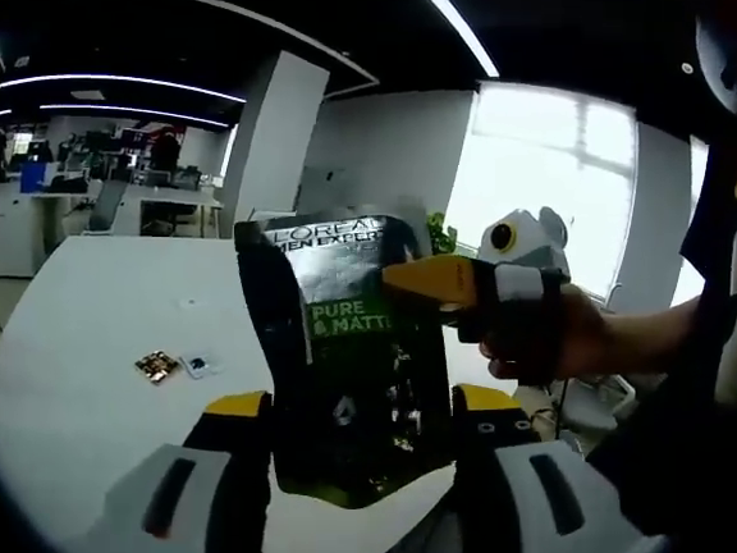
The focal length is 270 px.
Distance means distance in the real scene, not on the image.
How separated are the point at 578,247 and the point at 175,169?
15.993ft

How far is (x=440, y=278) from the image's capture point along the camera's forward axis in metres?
0.13

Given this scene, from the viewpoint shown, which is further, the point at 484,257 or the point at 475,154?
the point at 475,154

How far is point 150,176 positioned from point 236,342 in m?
3.71

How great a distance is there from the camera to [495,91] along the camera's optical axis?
82.57 inches

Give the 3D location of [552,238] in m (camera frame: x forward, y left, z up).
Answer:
(0.183, -0.151, 0.029)

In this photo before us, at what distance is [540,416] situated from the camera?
1.31m

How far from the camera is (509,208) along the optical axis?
7.195 feet

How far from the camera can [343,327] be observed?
0.12m

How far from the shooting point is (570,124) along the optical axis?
1.66m

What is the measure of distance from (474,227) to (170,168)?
423.2cm

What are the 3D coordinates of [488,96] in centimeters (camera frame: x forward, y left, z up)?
(216.8, -127.9, 187.1)

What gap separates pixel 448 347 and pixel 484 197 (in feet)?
6.96

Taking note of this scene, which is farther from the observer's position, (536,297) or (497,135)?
(497,135)

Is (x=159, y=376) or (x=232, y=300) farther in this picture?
(x=232, y=300)

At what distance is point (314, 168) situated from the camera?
3.72 m

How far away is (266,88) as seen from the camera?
225.4cm
